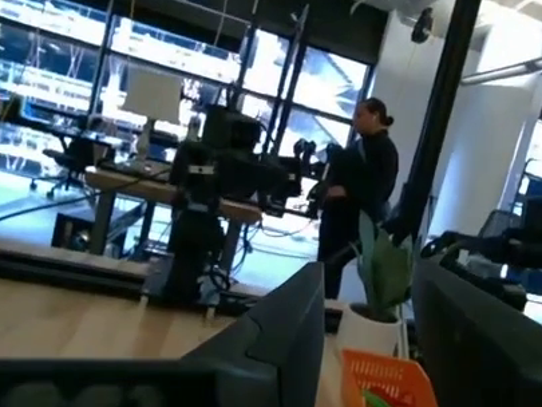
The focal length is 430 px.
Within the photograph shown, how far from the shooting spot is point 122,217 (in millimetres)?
2760

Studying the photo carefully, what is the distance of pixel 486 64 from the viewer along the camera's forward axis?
13.178ft

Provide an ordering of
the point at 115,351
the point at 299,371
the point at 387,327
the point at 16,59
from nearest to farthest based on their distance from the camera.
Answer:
the point at 299,371
the point at 115,351
the point at 387,327
the point at 16,59

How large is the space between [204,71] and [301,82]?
37.89 inches

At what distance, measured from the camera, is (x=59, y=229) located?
8.505 feet

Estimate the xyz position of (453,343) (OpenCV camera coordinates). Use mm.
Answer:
(34, 26, 76)

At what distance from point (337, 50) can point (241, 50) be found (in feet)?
3.20

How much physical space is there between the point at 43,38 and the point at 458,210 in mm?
4288

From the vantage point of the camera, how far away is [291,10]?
437.8 cm

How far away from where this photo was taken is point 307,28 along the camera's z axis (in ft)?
14.44

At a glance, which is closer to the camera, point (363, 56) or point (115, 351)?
point (115, 351)

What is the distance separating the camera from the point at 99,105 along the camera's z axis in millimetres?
4324

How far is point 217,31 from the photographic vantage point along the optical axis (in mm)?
4363

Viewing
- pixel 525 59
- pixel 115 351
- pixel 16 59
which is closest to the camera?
pixel 115 351

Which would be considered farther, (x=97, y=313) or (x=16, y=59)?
(x=16, y=59)

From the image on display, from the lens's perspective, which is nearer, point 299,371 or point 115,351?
point 299,371

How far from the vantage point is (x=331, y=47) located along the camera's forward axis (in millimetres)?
4419

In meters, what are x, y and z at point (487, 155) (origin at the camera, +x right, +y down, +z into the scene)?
(2.179, -0.481, 4.095)

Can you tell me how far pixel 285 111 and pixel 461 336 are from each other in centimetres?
446.5

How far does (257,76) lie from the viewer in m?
4.35

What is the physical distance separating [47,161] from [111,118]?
686 mm

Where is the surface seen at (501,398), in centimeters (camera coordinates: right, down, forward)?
(3.4, 2.9, 6.0)

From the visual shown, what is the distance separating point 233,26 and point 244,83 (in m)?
0.58
